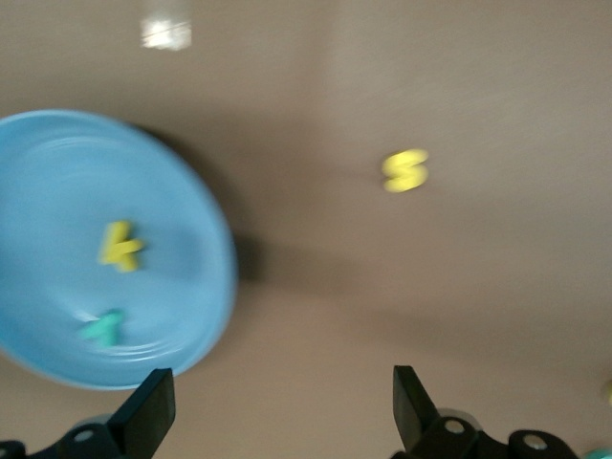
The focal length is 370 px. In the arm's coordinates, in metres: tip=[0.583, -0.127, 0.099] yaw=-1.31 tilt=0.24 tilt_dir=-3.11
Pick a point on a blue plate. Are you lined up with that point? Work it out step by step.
Blue plate: pixel (79, 172)
Spot straight below the gripper: (302, 273)
Error right in the picture ≈ -0.147 m
Error up in the picture ≈ 0.075 m
Picture right, in the arm's axes = (cos(yaw), sin(yaw)) = (cos(-1.31), sin(-1.31)) = (0.258, -0.966)
Picture up, in the arm's axes = (-sin(yaw), cos(yaw)) = (0.966, 0.258)
Move = error right · picture right + error up · picture up = -0.147 · (0.258, -0.966) + 0.075 · (0.966, 0.258) = (0.035, 0.161) m
Target = tip + move = (0.583, -0.127) + (0.035, 0.161) = (0.618, 0.034) m
Length of the move = √(0.035² + 0.161²) = 0.165 m
Lined up (within 0.02 m)? 0.165 ≥ 0.02, so no
